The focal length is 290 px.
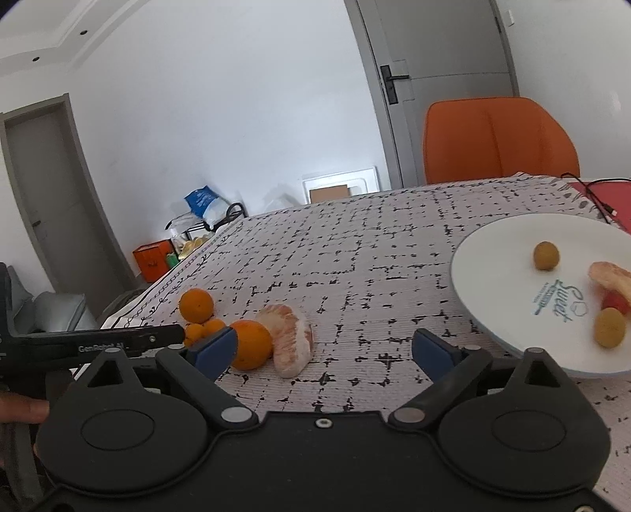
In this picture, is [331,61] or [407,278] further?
[331,61]

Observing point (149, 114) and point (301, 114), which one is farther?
point (149, 114)

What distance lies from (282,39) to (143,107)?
1201 mm

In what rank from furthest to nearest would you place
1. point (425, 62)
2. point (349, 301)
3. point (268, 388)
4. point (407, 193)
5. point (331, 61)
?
point (331, 61) → point (425, 62) → point (407, 193) → point (349, 301) → point (268, 388)

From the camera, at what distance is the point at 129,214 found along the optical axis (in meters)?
2.251

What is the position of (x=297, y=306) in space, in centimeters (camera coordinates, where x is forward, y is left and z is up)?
(28.7, 2.6, -4.5)

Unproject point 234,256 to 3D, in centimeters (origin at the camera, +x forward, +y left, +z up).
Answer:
(44.5, 14.0, 0.6)

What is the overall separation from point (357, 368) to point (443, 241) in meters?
0.193

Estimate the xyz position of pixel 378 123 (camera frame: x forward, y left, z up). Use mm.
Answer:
(1544, -307, 788)

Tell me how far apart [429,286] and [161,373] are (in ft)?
0.774

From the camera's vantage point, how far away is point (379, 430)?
2.07 inches

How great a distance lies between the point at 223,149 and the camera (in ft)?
5.978

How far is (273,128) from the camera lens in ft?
5.537

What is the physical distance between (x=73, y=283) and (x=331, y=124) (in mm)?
2393

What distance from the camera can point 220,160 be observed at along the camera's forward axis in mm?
1866

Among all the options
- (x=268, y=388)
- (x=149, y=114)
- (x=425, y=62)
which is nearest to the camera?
(x=268, y=388)

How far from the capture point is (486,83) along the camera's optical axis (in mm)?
1255

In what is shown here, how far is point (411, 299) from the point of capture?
250 millimetres

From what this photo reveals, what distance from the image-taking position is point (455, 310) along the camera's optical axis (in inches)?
8.70

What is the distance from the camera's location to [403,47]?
1275mm

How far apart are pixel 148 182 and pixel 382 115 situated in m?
1.862

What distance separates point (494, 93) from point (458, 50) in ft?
1.046

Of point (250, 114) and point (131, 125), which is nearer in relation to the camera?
point (250, 114)
